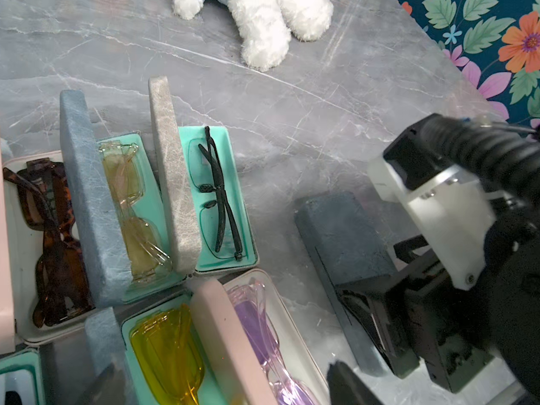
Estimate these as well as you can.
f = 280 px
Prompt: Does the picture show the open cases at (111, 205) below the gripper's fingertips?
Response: no

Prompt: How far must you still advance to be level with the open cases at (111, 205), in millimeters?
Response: 122

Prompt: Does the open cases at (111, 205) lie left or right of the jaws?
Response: left

